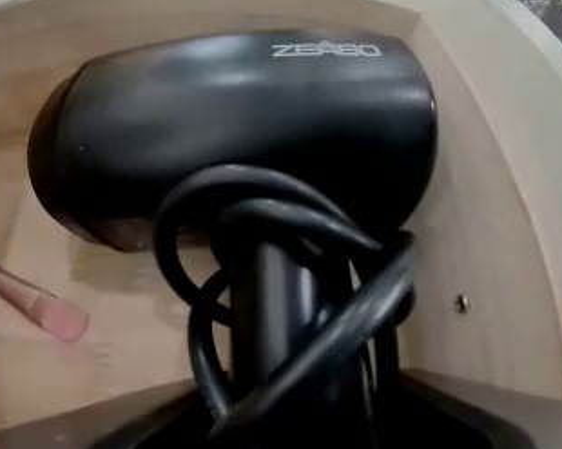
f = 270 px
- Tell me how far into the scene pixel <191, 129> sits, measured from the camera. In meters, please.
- Close to 0.083 m.
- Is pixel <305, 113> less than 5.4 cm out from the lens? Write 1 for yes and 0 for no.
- 0
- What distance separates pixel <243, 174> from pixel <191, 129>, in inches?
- ~0.9 in
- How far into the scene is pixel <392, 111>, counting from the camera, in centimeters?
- It's roughly 9.5 cm from the lens.
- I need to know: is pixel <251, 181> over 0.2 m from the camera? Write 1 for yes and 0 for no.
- 0
